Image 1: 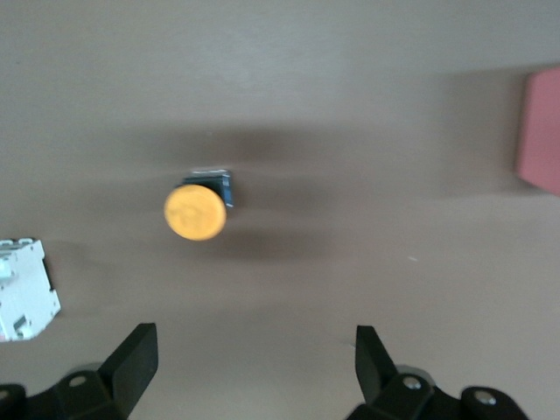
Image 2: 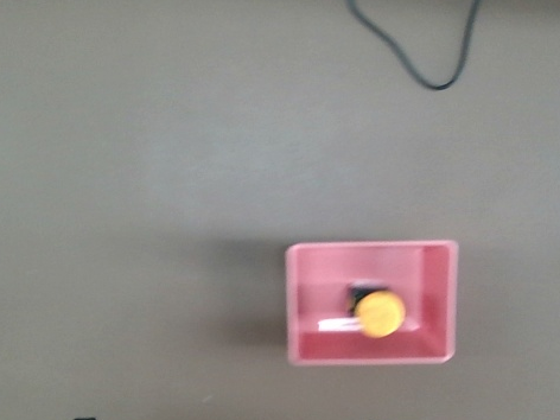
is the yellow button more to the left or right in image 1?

left

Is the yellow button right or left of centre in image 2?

right

